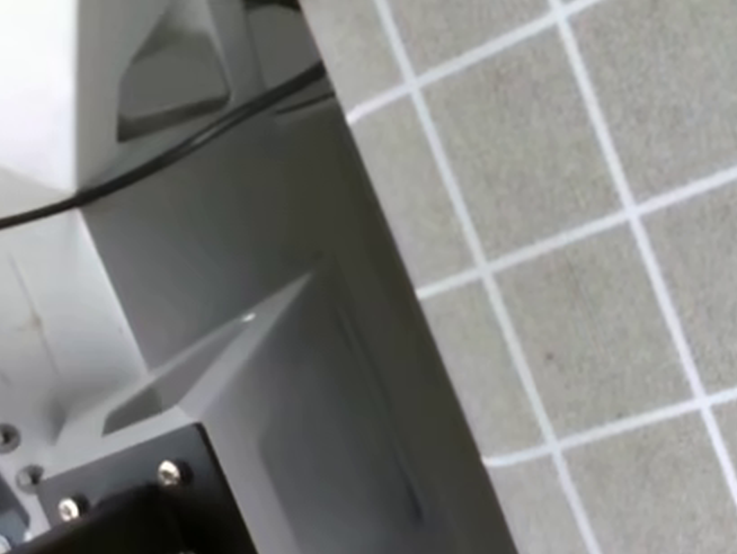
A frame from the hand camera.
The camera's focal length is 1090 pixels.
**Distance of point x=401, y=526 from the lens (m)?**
0.496 m

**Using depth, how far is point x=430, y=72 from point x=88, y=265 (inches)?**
9.1 in

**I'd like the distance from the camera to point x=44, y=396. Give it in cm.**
46.5 cm

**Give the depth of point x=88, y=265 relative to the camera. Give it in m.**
0.460 m

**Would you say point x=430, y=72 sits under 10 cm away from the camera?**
no

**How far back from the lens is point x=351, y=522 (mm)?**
419 mm

